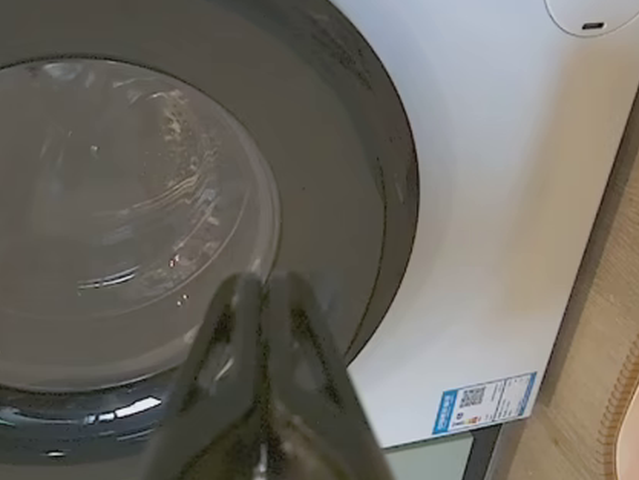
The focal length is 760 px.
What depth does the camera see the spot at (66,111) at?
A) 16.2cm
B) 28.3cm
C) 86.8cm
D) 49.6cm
D)
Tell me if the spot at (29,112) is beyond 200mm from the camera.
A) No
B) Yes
B)
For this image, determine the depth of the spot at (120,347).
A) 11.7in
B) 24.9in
B)
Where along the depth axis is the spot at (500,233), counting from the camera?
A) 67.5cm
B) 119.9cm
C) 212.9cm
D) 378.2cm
A)
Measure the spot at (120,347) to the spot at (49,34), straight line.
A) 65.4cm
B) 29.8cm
B)
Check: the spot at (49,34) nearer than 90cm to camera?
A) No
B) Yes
B)
